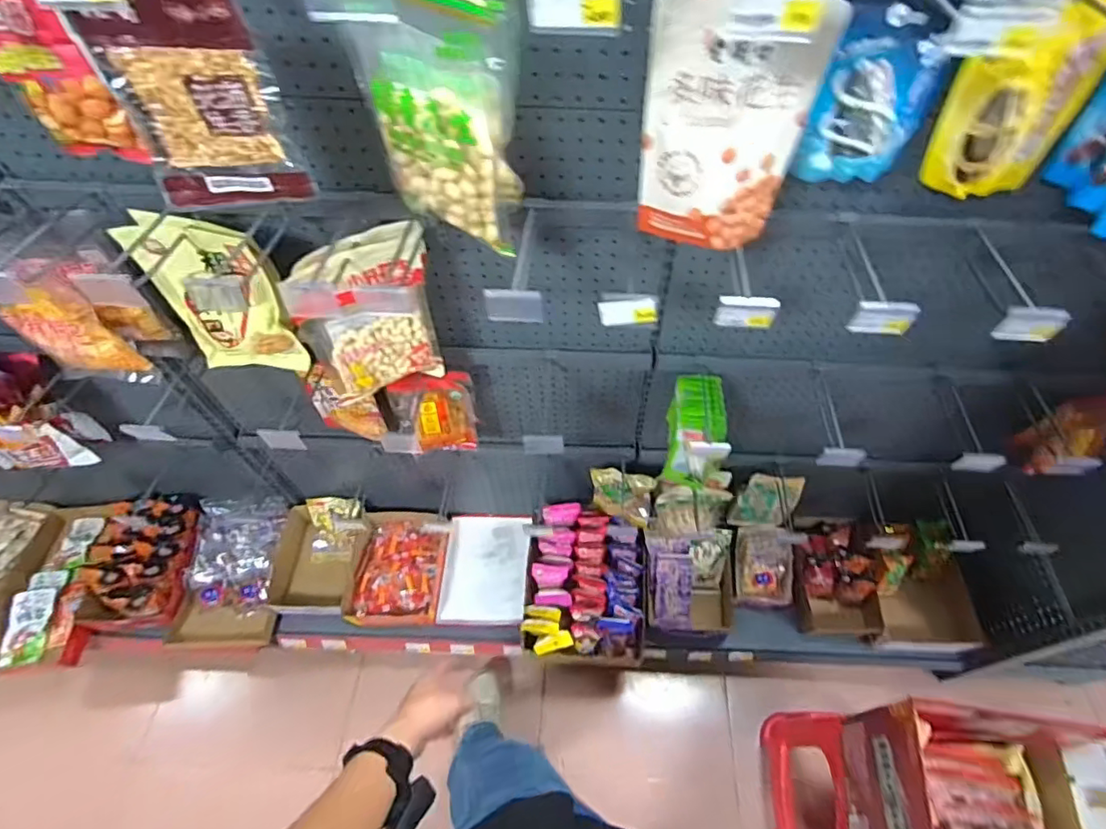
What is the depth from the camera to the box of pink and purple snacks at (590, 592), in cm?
140.7
